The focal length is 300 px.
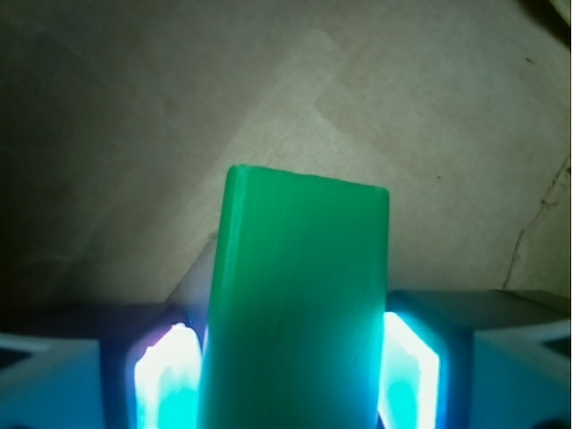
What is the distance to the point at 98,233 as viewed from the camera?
0.221ft

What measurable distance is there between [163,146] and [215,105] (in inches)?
0.63

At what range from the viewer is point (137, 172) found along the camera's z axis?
0.07m

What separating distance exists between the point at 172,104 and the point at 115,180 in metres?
0.02

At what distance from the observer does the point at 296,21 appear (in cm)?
7.2

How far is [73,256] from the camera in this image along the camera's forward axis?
6.7 cm

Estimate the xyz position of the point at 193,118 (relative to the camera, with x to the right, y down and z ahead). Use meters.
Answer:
(-0.019, -0.024, 0.069)

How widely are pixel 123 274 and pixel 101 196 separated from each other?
19mm

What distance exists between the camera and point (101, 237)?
67 mm

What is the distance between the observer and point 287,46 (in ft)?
0.23

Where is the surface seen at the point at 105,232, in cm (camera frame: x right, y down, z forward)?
(-3.9, 0.3, 6.7)

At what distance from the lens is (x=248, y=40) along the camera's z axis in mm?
71

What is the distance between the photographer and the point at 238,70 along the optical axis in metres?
0.07
